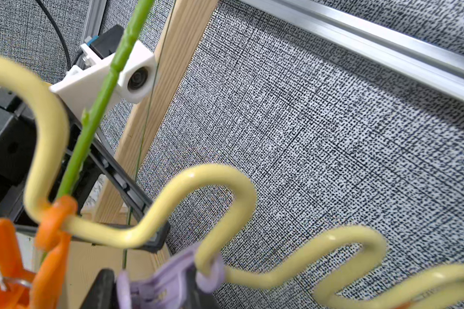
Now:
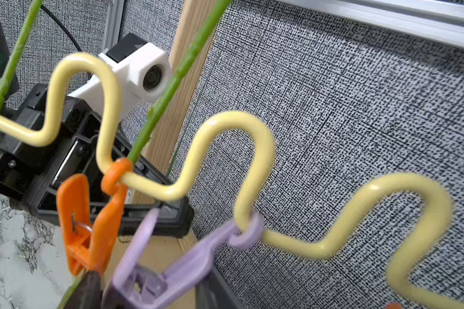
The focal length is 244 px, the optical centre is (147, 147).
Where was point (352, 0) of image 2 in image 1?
[332, 22]
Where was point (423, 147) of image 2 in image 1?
[379, 171]
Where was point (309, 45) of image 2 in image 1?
[288, 60]
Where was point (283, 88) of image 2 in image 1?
[260, 98]
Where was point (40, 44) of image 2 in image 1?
[15, 17]
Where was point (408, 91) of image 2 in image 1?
[373, 118]
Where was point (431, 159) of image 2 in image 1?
[385, 182]
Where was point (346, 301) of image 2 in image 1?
[297, 305]
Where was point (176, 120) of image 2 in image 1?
[154, 119]
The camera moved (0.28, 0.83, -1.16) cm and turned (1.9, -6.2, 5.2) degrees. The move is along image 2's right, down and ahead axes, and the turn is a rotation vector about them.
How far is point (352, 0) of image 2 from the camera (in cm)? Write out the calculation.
In image 1: (332, 22)
Lens distortion: small, but non-square pixels can throw off triangulation
Estimated depth ~ 27.8 cm
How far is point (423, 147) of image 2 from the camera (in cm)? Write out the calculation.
In image 1: (379, 171)
Lens distortion: small
With the camera's turn undone = (379, 171) rotated by (-1.9, 6.2, -5.2) degrees = (438, 158)
Disparity in x = 438 - 423 = 15 px
Pixels from centre = 438 - 147 = 291 px
Depth = (focal length * move right - pixels from centre * move ahead) / disparity = (244 * 0.28 - 291 * (-1.16)) / 15 = (68.32 - (-337.56)) / 15 = 405.88 / 15 = 27.1 cm
